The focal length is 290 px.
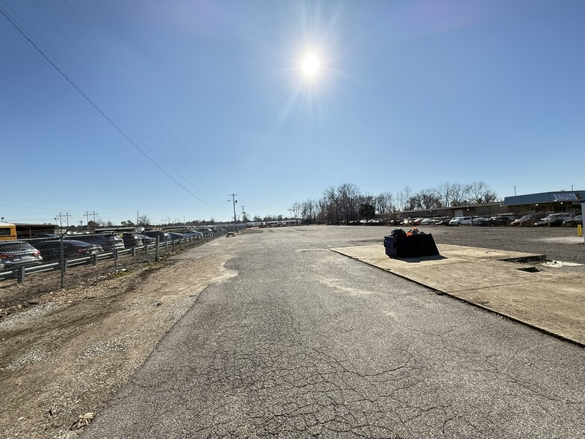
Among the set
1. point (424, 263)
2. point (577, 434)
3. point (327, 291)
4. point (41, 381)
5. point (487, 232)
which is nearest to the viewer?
point (577, 434)

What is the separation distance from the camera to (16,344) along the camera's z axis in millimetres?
4887

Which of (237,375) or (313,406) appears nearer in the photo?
(313,406)

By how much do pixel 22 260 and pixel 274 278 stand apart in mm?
9592

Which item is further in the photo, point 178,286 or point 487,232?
point 487,232

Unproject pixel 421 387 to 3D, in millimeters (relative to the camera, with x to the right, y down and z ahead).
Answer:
(1345, 1748, 3014)

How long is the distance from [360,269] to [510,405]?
26.0 feet

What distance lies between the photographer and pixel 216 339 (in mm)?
4543

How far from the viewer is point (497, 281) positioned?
766 centimetres

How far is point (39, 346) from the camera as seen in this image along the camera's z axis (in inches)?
188

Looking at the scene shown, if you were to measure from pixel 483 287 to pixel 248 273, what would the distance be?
7.19 metres

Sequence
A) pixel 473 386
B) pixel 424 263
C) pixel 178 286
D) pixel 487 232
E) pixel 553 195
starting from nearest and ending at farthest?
pixel 473 386 → pixel 178 286 → pixel 424 263 → pixel 487 232 → pixel 553 195

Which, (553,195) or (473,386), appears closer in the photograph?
(473,386)

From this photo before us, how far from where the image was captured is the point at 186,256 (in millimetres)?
19016

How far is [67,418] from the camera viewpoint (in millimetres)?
2820

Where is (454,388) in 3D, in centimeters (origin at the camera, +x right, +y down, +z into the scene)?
(166, 174, 298)

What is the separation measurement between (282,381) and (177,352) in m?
1.78

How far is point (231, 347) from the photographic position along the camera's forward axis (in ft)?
13.8

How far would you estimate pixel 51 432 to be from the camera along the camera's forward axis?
8.68 ft

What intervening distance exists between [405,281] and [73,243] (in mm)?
15436

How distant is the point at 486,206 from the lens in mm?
73688

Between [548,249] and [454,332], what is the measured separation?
1368 centimetres

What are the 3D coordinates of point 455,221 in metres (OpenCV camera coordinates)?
(30.77, 0.35, 54.75)
